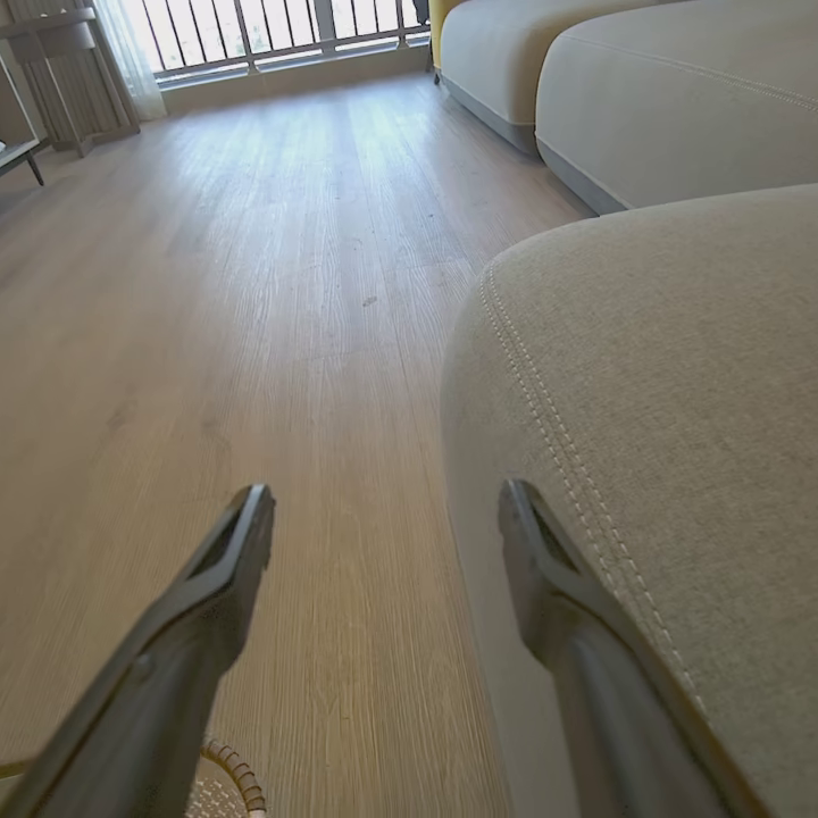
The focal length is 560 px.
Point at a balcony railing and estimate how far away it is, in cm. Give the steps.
Location: (213, 35)
Opposite edges: (149, 40), (407, 40)
Size in the image = 407 - 149 = 258 px
True size ≈ 131.9 cm
Depth = focal length × true size / size in the image = 560 × 131.9 / 258 = 286.3 cm
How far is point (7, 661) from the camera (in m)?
0.577
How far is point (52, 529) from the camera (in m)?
0.719
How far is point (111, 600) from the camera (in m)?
0.621
